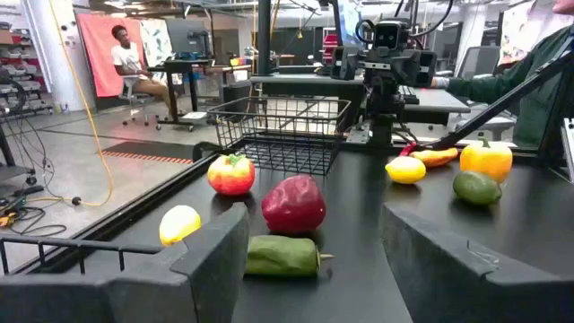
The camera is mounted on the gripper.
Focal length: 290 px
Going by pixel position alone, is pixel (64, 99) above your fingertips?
Yes.
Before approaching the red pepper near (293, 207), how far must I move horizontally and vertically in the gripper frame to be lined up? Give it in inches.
0.2 in to the left; 4.8 in down.
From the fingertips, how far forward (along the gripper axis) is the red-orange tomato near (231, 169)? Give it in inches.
Around 14.0 in.
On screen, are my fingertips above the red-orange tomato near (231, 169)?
No.
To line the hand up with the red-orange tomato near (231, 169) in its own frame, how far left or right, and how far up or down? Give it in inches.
4.2 in to the left; 4.6 in down.
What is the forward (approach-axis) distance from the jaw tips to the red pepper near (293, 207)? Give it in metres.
Around 0.233 m.
